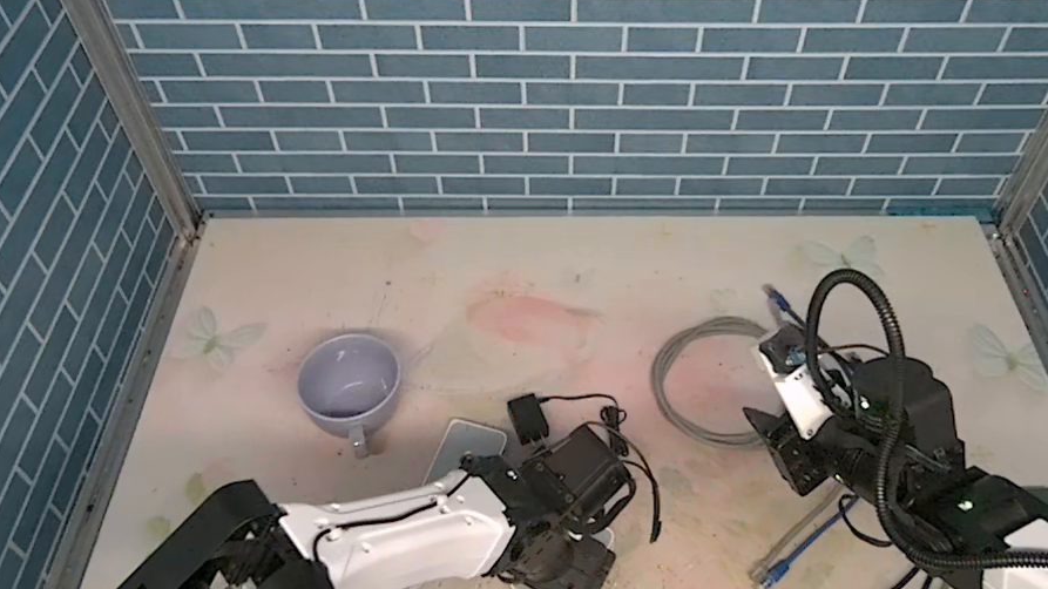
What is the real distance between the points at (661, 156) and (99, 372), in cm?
77.5
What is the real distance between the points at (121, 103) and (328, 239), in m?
0.31
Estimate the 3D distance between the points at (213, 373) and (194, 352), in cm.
4.3
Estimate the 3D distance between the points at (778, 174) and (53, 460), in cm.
98.0
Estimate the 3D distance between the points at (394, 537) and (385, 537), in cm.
0.7
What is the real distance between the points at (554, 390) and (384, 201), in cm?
42.3
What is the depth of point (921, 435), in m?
0.62
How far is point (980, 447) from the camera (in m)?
1.01
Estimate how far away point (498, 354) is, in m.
1.09
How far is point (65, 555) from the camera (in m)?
0.97
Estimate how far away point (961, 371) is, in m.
1.08
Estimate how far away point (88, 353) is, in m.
1.04
